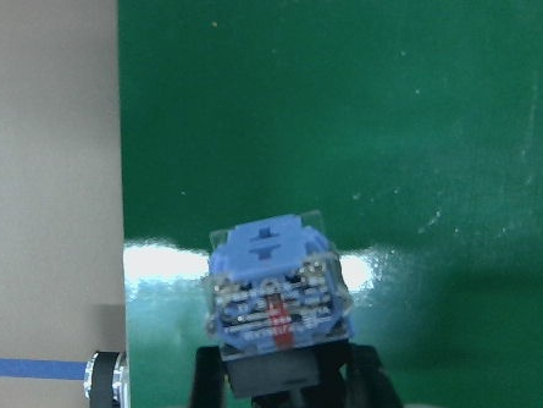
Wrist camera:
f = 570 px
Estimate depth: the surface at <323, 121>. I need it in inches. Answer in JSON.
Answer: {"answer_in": 7}
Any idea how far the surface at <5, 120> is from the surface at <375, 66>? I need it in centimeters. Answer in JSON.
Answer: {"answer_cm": 18}
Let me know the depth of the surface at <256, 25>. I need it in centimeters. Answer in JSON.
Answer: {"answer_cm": 18}
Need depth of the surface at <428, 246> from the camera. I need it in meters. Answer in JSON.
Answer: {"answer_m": 0.19}
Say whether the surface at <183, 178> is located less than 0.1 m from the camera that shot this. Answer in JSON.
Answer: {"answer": false}
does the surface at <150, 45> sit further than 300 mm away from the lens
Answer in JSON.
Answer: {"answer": false}
